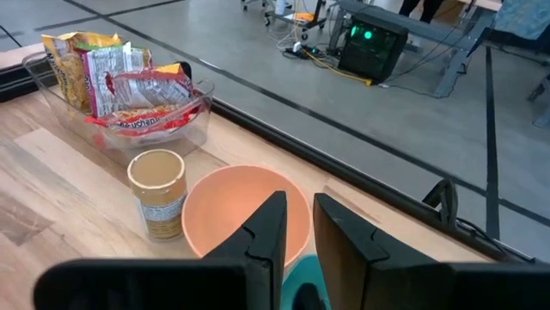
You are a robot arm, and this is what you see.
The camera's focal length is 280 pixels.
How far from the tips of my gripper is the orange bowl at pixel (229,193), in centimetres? 28.3 cm
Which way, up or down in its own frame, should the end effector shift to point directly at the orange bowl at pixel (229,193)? down
